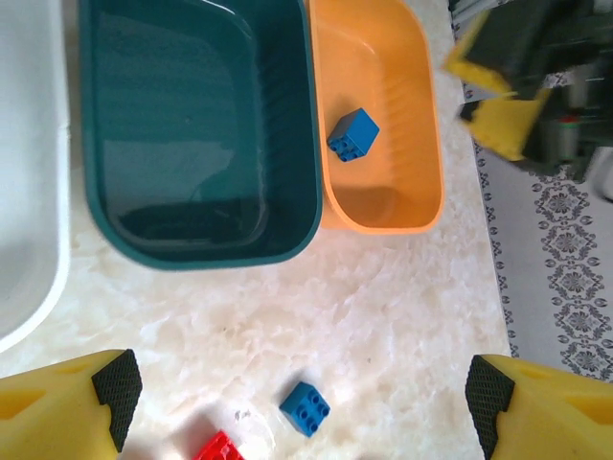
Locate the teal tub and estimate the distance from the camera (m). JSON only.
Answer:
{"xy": [192, 135], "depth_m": 0.308}

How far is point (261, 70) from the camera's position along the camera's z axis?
1.131 ft

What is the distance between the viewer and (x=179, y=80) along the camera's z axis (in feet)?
1.007

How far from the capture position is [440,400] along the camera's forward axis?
45.8 centimetres

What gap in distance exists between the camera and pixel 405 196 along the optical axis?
1.398 ft

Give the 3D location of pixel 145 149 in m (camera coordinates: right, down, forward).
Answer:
(-0.118, -0.063, 0.285)

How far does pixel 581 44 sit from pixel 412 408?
38.0 cm

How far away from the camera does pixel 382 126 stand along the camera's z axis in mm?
442

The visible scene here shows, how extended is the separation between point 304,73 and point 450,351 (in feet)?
1.254

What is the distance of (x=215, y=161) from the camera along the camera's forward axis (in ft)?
1.041

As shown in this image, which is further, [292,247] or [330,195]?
[330,195]

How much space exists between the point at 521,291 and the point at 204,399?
21.63 inches

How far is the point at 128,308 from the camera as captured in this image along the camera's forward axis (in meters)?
0.269

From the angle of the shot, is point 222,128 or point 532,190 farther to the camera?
point 532,190

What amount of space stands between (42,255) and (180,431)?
160mm

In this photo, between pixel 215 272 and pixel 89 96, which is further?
pixel 215 272

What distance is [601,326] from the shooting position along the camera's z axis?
1.756 ft

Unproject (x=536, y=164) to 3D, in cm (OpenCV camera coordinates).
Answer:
(16.8, -4.9, 26.4)
